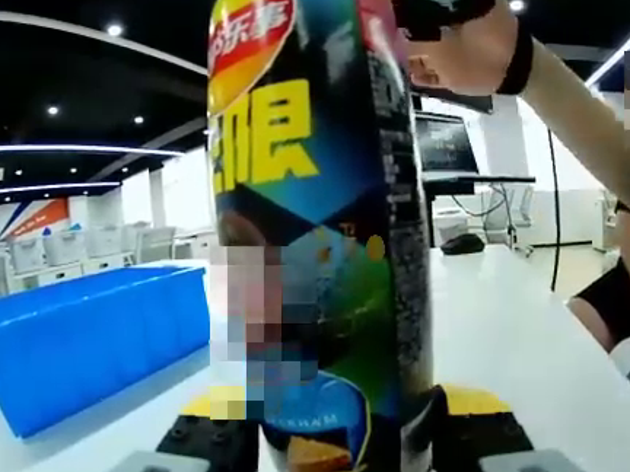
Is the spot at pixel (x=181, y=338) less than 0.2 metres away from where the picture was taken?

no

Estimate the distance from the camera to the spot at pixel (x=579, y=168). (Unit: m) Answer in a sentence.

From the viewpoint of this photo, the spot at pixel (x=579, y=168) is 3.01 metres away.

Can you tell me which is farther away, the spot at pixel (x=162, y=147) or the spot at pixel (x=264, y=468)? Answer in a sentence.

Of the spot at pixel (x=162, y=147) and the spot at pixel (x=264, y=468), the one farther from the camera is the spot at pixel (x=162, y=147).

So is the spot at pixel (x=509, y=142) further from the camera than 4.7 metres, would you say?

no

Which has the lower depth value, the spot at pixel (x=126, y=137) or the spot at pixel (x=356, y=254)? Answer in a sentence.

Looking at the spot at pixel (x=126, y=137) and the spot at pixel (x=356, y=254), what sits nearer the lens is the spot at pixel (x=356, y=254).

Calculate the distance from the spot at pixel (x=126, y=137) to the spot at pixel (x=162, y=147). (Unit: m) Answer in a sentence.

A straight line from the spot at pixel (x=126, y=137) to the spot at pixel (x=162, y=147) would be 0.81 metres long.

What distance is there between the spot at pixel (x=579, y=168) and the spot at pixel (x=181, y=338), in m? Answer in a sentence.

The Euclidean distance from the spot at pixel (x=579, y=168) to the spot at pixel (x=181, y=338) measures 4.79 metres.

